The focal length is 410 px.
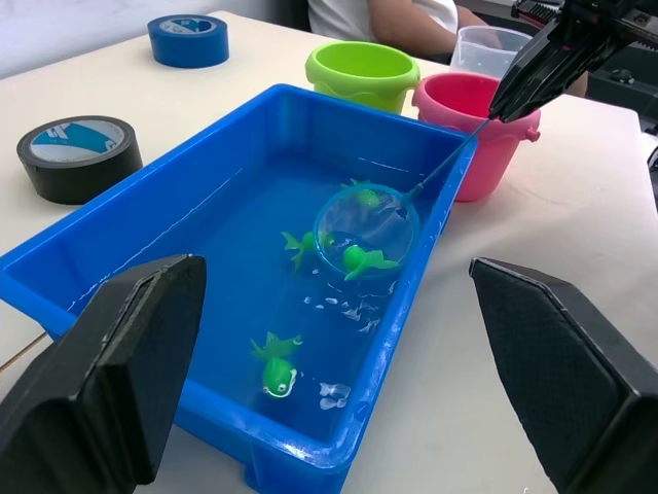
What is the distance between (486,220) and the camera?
36.7 cm

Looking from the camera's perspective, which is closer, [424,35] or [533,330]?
[533,330]

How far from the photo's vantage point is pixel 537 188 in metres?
0.416

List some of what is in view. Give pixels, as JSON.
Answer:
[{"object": "small round net", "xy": [365, 226]}, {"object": "clear cup", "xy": [491, 49]}]

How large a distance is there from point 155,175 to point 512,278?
22.6 cm

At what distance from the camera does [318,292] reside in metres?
0.259

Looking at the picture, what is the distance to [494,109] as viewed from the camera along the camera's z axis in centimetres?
26.7

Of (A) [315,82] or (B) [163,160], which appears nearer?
(B) [163,160]

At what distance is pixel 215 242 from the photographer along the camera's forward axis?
295 mm

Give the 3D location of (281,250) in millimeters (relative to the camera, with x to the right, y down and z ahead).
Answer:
(-31, 3, 288)

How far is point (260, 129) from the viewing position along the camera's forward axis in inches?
13.61

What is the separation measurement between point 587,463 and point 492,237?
0.308 m

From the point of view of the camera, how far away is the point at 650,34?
0.659 ft

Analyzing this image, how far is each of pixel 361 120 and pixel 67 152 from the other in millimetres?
261

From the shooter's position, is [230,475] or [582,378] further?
[230,475]

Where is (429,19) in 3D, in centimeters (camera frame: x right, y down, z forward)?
(22.2, -48.4, 85.8)

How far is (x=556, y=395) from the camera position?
6.8 centimetres

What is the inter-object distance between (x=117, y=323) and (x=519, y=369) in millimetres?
73
